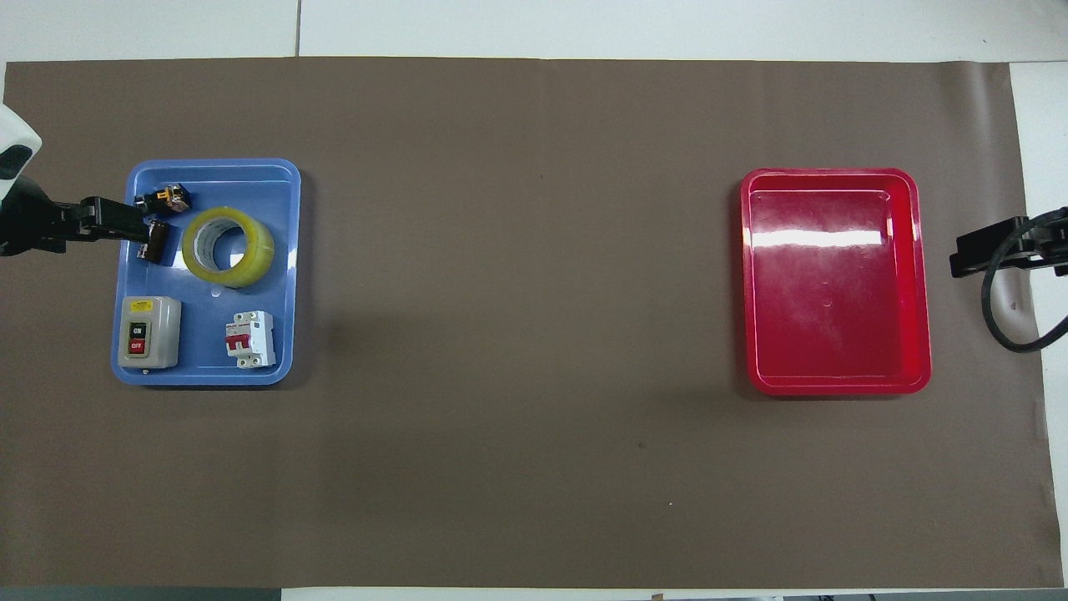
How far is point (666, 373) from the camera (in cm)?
84.5
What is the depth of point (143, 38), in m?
0.915
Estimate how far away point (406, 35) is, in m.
0.909
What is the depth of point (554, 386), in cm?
84.4
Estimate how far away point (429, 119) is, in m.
0.888
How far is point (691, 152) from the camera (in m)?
0.883
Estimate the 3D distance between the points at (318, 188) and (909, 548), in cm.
101.7
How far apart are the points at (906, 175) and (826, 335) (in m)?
0.269
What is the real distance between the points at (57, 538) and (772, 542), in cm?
102.1
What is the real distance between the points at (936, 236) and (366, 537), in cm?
95.6
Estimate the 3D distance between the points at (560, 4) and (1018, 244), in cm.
73.3
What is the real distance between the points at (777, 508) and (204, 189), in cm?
97.7
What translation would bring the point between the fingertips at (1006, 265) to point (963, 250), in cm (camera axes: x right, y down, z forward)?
-7.5, -0.8, -4.9
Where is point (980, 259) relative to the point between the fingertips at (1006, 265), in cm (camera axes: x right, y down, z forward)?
-7.4, 0.0, -6.5
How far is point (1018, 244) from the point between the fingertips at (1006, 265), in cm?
12.0
